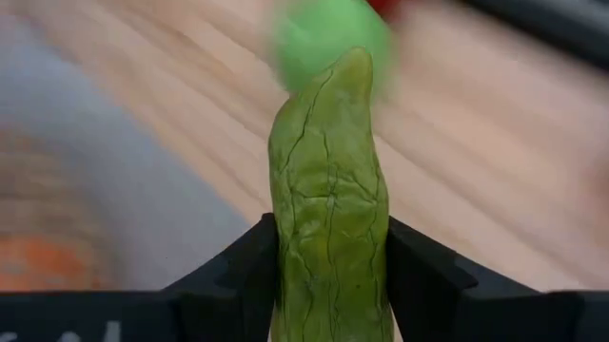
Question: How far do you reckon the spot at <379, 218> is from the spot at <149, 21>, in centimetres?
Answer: ~32.6 centimetres

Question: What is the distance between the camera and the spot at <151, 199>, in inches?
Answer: It's 9.9 inches away.

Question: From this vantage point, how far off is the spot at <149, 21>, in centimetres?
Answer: It's about 30.7 centimetres away.

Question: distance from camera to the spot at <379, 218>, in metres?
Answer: Roughly 0.090 metres.

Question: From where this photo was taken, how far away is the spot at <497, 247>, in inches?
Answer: Looks like 8.0 inches.

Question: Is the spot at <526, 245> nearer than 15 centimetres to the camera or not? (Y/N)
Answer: N.

